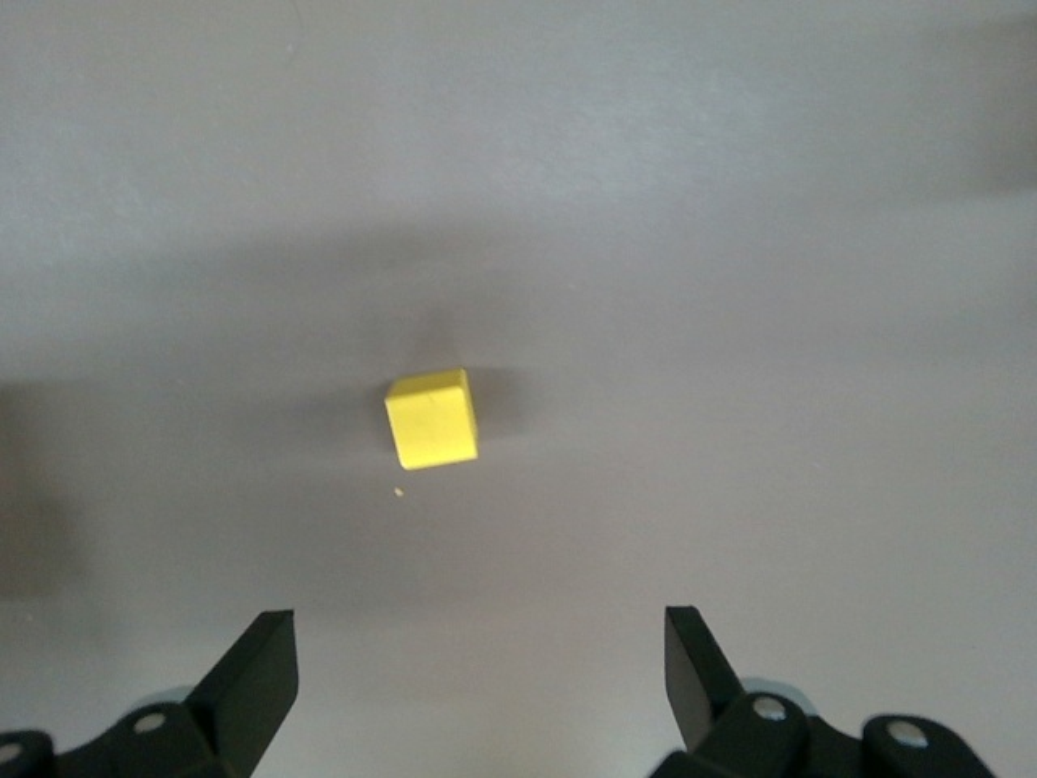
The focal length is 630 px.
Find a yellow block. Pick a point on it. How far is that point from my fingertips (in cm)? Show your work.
Where the fingertips would meet: pixel (481, 620), depth ≈ 16.4 cm
Yellow block: pixel (433, 418), depth ≈ 39.6 cm
Forward = object depth − fingertip depth = 39.6 − 16.4 = 23.2 cm
Right of the fingertips ≈ -4.5 cm
Down from the fingertips ≈ -4.2 cm
Straight-line distance = √(forward² + right² + down²) = √(23.2² + (-4.5)² + (-4.2)²) = 24.0 cm
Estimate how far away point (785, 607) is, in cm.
50.4
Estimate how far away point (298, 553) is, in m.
0.482
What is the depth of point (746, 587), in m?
0.498
